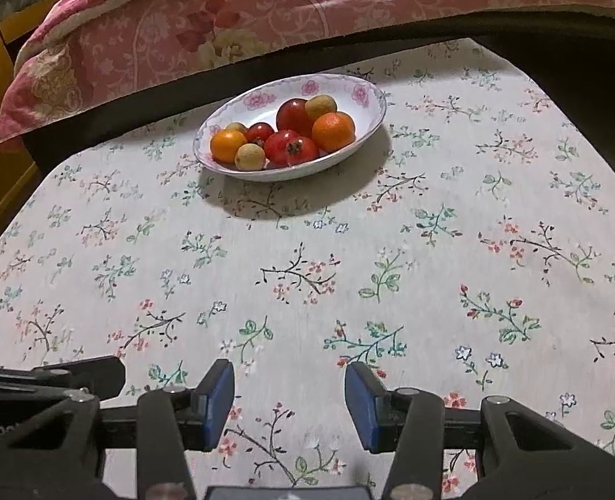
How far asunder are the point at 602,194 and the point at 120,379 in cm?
35.0

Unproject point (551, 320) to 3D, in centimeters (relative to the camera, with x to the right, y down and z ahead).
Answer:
(14.6, 3.9, 21.5)

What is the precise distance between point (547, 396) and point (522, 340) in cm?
3.7

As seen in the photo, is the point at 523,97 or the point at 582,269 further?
the point at 523,97

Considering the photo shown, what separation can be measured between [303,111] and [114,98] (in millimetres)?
287

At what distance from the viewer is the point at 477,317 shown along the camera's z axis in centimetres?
23.0

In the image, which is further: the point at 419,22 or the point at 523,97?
the point at 419,22

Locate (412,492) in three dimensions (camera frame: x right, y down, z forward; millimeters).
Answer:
(17, 38, 56)

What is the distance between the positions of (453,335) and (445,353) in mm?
13

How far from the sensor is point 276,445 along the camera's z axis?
200 millimetres

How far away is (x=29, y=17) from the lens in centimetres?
82.7

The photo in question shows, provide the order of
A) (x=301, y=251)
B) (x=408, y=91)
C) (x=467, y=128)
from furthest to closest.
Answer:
(x=408, y=91), (x=467, y=128), (x=301, y=251)

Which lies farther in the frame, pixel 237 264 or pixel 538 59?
pixel 538 59

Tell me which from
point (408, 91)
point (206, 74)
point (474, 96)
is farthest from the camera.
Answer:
point (206, 74)

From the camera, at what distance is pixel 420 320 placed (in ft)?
0.78

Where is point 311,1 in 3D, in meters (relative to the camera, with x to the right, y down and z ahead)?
(0.007, -0.284, 0.418)

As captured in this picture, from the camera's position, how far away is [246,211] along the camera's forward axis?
344 mm

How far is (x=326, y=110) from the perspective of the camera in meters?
0.34

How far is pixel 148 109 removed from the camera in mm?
503

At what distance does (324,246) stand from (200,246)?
10.2 cm

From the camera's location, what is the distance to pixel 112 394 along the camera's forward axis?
0.535 ft

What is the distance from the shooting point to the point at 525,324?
0.22 m

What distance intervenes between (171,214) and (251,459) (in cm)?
24.0
